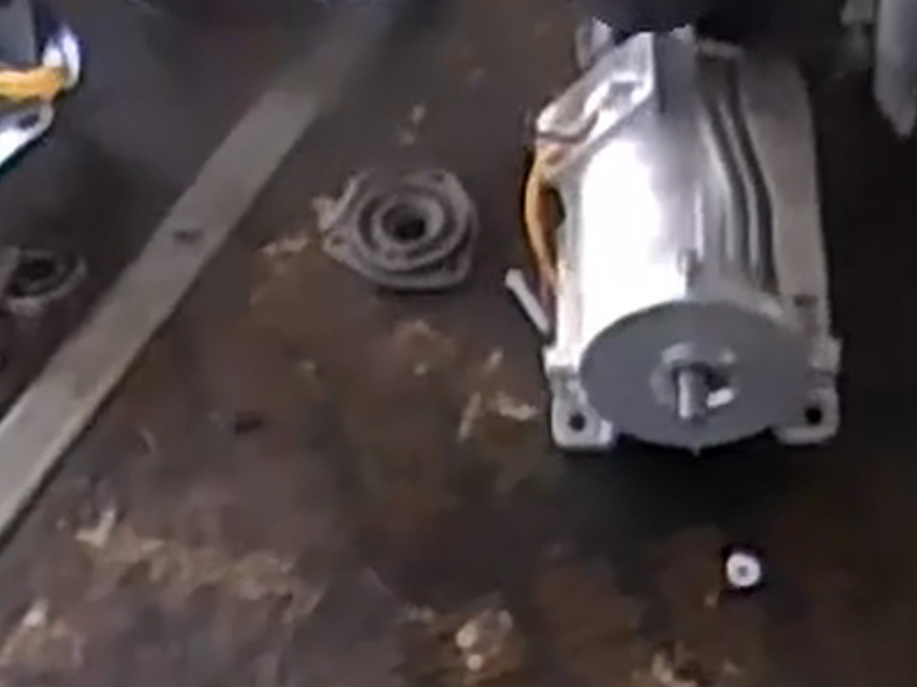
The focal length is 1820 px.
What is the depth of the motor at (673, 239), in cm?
74.6
